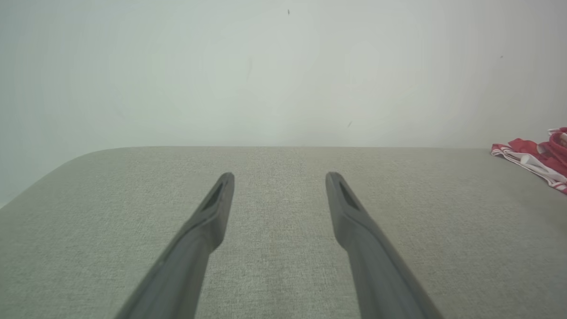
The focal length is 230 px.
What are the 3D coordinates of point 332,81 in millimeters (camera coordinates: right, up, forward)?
(123, 192, 579)

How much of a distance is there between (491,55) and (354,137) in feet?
1.335

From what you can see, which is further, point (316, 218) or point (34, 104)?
point (34, 104)

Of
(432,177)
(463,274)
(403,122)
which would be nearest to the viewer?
(463,274)

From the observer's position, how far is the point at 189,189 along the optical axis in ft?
0.967

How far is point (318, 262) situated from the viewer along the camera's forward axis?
20.7cm

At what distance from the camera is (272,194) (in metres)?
0.291

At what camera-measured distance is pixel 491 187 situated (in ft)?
1.117

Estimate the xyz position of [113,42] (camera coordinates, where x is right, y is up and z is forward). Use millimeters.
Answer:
(-373, 257, 489)

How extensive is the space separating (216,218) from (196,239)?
1.1 centimetres

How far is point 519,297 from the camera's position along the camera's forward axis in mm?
189

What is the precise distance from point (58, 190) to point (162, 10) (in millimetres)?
404

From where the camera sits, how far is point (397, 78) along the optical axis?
1.950 ft

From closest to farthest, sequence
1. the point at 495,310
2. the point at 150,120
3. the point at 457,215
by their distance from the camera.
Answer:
1. the point at 495,310
2. the point at 457,215
3. the point at 150,120

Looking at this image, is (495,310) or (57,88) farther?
(57,88)

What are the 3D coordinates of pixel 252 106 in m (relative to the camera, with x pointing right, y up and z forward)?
(-0.077, 0.134, 0.583)

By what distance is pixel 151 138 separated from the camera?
585 mm

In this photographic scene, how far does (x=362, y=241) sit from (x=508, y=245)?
0.937ft

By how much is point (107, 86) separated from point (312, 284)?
2.026ft

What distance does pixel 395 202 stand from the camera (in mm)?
291

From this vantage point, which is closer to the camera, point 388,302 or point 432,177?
point 388,302

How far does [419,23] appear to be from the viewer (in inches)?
21.48

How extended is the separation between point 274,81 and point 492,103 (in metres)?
0.629
